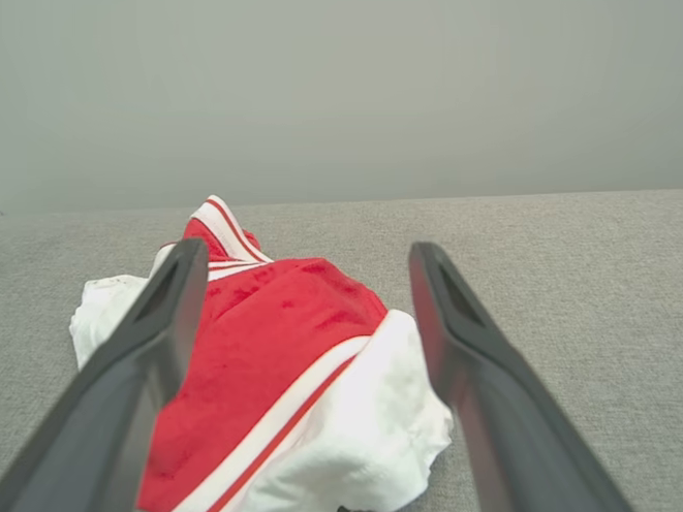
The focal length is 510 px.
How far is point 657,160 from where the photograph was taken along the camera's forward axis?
617 millimetres

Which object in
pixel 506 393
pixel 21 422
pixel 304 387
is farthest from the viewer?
pixel 21 422

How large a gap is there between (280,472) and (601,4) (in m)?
0.565

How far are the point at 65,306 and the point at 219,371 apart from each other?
7.68 inches

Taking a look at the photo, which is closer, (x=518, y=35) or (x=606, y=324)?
(x=606, y=324)

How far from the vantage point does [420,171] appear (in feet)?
2.178

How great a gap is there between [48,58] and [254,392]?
2.133ft

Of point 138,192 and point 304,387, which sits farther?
point 138,192

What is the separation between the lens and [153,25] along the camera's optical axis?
1.966ft

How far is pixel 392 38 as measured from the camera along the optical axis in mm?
574

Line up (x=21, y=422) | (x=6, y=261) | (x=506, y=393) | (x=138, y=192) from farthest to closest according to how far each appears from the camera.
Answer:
(x=138, y=192) → (x=6, y=261) → (x=21, y=422) → (x=506, y=393)

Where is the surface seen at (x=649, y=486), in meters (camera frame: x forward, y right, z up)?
(0.228, 0.126, -0.094)

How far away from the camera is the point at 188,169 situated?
712mm

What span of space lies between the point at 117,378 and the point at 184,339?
1.7 cm

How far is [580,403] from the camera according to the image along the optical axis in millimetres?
265

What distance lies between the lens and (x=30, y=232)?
46.8 centimetres

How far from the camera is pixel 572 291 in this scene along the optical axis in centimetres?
33.6

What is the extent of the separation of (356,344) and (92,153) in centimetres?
63.9

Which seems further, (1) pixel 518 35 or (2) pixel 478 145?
(2) pixel 478 145

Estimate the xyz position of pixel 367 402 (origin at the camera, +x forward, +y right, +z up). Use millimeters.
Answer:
(206, 9, -56)

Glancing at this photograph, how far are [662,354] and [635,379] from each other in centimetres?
2.6

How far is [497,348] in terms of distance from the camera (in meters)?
0.084

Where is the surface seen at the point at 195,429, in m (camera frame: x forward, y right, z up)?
(0.210, -0.060, -0.071)
